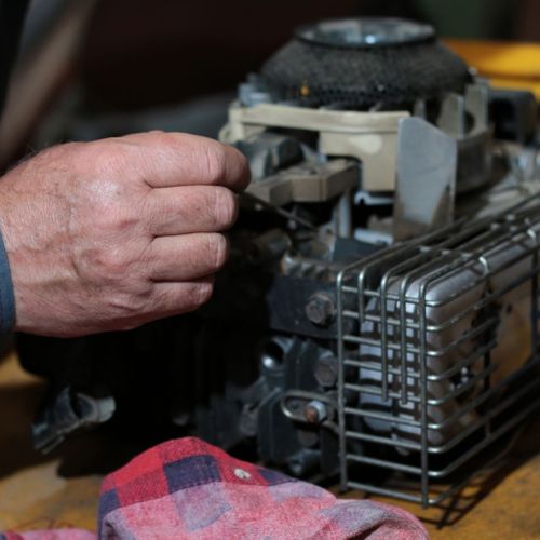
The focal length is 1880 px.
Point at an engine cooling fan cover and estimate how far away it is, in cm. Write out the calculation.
Location: (364, 64)
Opposite edges: (262, 68), (466, 64)
Span in pixels = √((466 − 262)² + (68 − 64)²) = 204 px
Physical span ≈ 16.5 cm
Distance from the camera = focal length × physical span / span in pixels = 1880 × 16.5 / 204 = 152.1 cm
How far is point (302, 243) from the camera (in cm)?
144.2
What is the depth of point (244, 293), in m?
1.40
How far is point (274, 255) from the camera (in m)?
1.41
